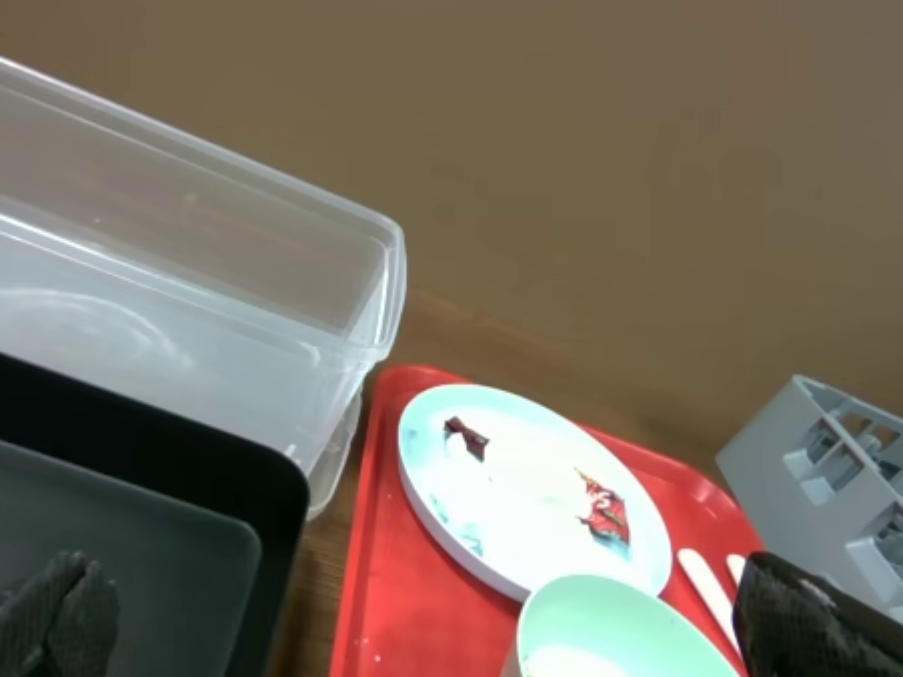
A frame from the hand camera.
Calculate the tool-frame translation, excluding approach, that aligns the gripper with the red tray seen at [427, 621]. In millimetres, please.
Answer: right by 1 mm and down by 174 mm
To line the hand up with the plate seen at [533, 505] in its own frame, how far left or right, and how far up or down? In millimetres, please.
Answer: right by 65 mm and down by 183 mm
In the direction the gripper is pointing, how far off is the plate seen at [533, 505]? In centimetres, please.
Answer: 24.4 cm
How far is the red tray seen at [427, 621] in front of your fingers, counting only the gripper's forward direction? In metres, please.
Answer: 0.148 m
